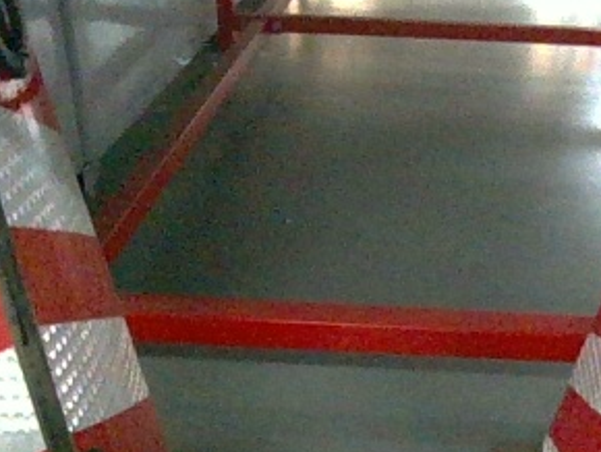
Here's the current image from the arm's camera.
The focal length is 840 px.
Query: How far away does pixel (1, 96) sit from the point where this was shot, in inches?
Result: Roughly 19 inches from the viewpoint.
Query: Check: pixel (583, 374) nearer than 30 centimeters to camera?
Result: No.
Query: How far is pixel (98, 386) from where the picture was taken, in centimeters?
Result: Estimated at 55 centimeters.
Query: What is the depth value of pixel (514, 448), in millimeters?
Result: About 861 millimeters from the camera.
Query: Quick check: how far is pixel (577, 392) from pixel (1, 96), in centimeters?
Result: Estimated: 49 centimeters.
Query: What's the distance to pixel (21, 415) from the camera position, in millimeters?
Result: Looks like 489 millimeters.
